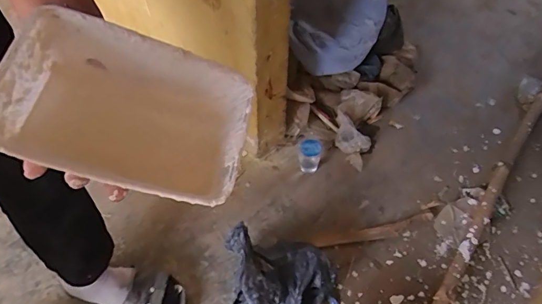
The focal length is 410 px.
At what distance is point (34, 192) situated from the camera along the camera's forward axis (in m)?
0.63

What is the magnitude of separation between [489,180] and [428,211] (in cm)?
20.4

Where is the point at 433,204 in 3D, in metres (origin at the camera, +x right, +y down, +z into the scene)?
(0.419, 0.135, 1.015)

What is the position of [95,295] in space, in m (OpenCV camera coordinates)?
(-0.339, 0.281, 0.831)

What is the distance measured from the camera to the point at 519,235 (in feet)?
3.17

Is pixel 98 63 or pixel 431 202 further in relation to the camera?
pixel 431 202

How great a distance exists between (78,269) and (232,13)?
1.887 ft

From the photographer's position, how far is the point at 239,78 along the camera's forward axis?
34.6 cm

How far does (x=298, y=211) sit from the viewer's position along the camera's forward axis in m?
1.03

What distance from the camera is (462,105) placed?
1.27 m

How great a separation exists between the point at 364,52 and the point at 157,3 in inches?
22.87

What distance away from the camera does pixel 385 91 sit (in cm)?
124.7

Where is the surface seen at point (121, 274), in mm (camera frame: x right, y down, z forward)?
(-305, 254, 877)

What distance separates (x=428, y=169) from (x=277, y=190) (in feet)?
1.43

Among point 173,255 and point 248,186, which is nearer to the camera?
point 173,255

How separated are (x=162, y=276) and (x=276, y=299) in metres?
0.25

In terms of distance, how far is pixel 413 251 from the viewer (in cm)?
95.6

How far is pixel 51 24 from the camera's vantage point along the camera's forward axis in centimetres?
32.6

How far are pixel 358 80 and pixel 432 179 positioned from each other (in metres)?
0.36

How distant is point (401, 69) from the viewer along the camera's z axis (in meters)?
1.25

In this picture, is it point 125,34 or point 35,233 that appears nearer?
point 125,34

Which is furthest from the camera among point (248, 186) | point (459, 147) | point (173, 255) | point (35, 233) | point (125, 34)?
point (459, 147)

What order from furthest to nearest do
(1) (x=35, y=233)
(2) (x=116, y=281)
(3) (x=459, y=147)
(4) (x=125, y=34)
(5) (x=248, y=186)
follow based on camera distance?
(3) (x=459, y=147) → (5) (x=248, y=186) → (2) (x=116, y=281) → (1) (x=35, y=233) → (4) (x=125, y=34)
